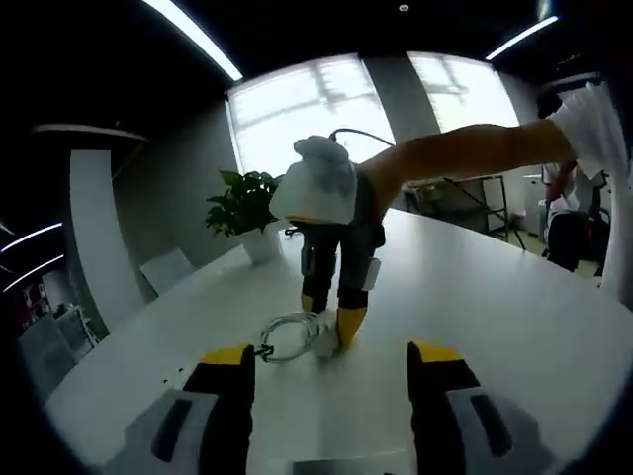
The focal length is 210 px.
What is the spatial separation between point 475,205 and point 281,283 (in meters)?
2.33

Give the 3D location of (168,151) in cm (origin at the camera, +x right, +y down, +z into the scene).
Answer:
(-205.4, -126.3, 192.8)

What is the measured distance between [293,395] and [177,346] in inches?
10.52

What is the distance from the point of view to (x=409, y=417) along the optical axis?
109 mm

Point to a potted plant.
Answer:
(242,204)

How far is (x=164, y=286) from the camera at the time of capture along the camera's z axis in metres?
0.90

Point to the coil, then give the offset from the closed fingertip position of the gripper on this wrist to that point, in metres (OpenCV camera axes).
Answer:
(292, 335), offset (-0.043, 0.067, 0.140)

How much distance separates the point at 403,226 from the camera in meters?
0.69

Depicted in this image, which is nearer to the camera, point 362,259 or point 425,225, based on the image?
point 362,259

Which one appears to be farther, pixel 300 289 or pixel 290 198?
pixel 300 289

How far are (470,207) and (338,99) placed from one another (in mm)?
1893

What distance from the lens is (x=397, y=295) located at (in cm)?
29.0

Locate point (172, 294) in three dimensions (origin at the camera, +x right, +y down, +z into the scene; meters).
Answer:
(-0.618, 0.183, 0.662)

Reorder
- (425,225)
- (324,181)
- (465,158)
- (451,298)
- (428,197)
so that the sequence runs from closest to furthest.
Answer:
(324,181), (465,158), (451,298), (425,225), (428,197)

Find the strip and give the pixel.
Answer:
(346, 466)

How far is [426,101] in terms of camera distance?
5.954 feet

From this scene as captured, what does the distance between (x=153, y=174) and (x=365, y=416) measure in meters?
3.22

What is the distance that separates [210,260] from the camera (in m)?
2.26

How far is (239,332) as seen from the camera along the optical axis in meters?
0.30

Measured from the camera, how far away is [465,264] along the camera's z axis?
11.87 inches
